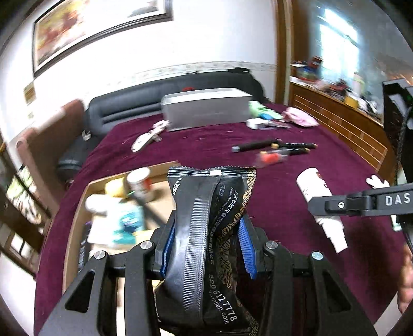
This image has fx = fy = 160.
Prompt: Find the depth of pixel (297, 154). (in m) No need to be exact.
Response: About 0.38 m.

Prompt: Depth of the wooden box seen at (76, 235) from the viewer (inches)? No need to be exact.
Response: About 7 in.

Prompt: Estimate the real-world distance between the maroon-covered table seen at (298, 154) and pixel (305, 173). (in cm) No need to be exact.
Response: About 26 cm.

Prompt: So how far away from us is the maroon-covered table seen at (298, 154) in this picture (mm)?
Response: About 375 mm.

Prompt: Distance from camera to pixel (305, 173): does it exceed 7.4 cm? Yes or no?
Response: Yes.

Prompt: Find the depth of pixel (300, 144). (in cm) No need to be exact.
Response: About 39 cm.

